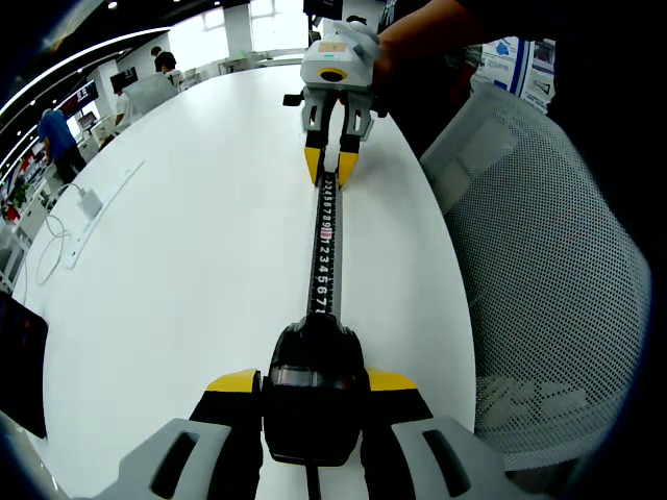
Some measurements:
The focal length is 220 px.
Need depth of the black tape measure case seen at (313,388) from the camera.
Answer:
76 millimeters.
Quick one: depth of the numbered blade seen at (326,234)?
Answer:
I'd say 222 millimeters.
So how far is the black tape measure case seen at (313,388) from the numbered blade seen at (326,234)?
Answer:
approx 165 millimeters
Estimate the real-world distance between pixel (493,167) and pixel (362,223).
Answer:
Estimated: 197 millimeters.
how far away is pixel (388,298) from the camera in this shot
Answer:
I'd say 192 millimeters.
Pixel (424,291) is how far from the camera?
Answer:
Approximately 196 millimeters.
How far off is pixel (493,167) from whoever took this picture?
Answer:
201 millimeters.
